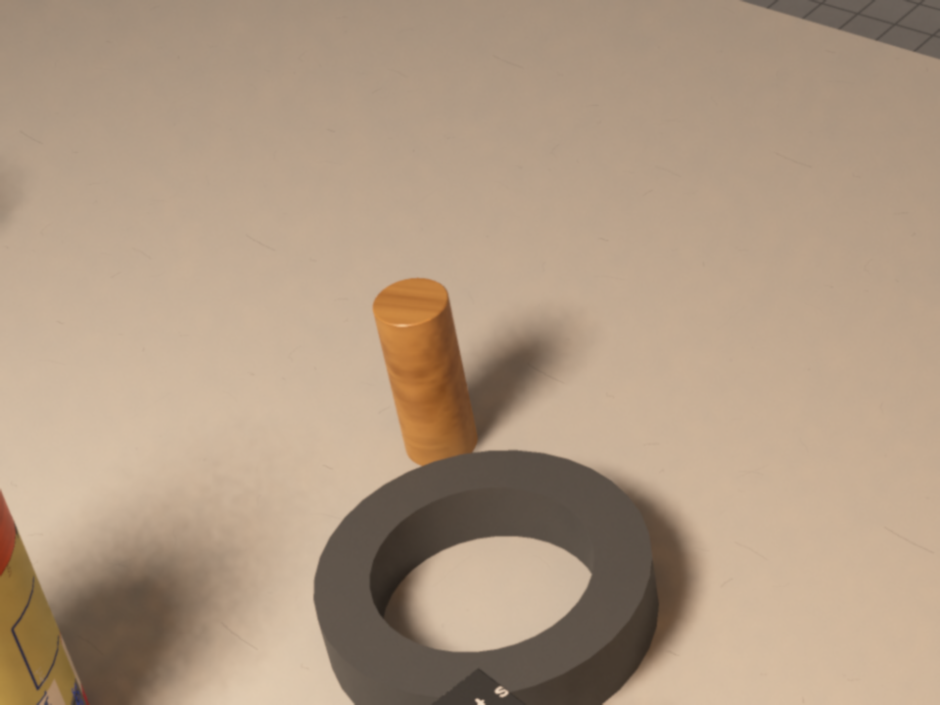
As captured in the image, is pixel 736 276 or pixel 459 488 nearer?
pixel 459 488

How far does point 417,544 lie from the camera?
72.2cm

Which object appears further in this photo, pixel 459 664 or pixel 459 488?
pixel 459 488

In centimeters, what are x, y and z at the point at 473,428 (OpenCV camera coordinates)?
(0.1, 2.8, 76.6)

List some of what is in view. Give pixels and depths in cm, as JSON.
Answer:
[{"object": "cylinder", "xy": [425, 369], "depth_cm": 73.4}]

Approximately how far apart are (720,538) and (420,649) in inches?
4.69

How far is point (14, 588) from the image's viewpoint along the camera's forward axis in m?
0.619

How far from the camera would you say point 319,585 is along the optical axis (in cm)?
69.3

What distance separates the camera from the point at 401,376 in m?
0.738

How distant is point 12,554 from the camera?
618 mm

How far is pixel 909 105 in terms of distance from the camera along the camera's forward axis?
898 mm

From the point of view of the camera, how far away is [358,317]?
2.763ft

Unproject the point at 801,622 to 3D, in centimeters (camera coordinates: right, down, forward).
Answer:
(10.9, 8.9, 67.9)

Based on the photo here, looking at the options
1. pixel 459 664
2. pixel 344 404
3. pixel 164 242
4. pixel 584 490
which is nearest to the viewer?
pixel 459 664

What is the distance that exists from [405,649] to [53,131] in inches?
16.78

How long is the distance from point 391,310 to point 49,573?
16.0cm

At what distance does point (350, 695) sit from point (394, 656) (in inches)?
1.13

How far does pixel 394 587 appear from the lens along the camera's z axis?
71.8 centimetres
